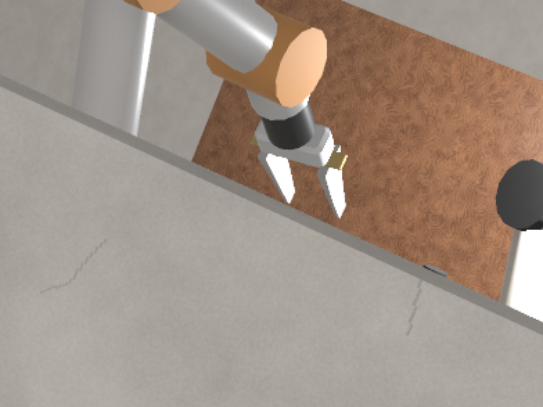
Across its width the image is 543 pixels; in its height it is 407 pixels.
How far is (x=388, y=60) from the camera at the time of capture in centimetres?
200.2

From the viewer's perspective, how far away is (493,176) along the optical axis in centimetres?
195.8

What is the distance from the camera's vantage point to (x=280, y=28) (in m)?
1.23

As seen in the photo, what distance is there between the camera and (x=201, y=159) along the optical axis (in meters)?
2.10

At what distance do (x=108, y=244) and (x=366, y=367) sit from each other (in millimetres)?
72

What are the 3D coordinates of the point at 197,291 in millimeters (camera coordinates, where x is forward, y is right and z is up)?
(331, -18, -22)

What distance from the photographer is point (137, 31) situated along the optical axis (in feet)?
3.57

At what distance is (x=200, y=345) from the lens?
1.087 feet

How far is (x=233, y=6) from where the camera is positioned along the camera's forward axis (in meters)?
1.16

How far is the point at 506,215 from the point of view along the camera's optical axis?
1.64 m

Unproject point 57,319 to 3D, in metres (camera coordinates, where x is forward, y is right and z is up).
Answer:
(0.343, -0.055, -0.030)

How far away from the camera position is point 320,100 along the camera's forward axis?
203.5 cm

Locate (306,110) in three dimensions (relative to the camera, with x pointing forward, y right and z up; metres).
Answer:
(1.330, 0.035, 0.092)
